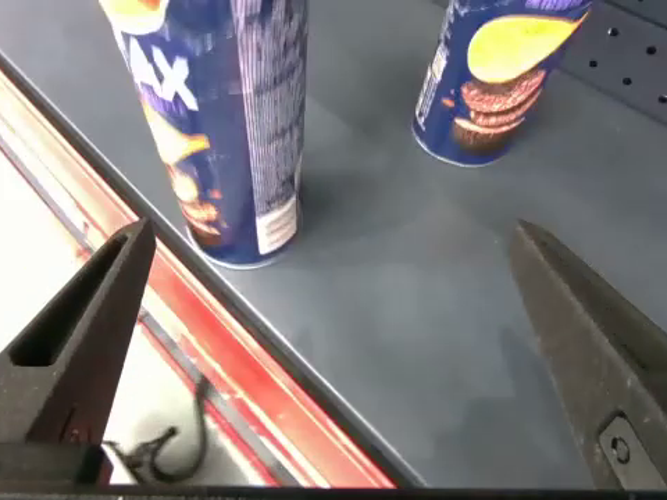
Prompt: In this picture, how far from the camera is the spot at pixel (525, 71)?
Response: Roughly 23.3 cm.

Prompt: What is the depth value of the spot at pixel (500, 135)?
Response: About 27.4 cm.

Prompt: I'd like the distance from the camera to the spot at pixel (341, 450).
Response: Roughly 21.4 cm.

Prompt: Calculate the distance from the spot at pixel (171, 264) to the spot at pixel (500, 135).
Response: About 20.2 cm.

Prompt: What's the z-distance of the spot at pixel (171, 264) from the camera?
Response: Looks like 25.3 cm.

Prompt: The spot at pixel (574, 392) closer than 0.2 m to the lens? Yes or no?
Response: Yes.

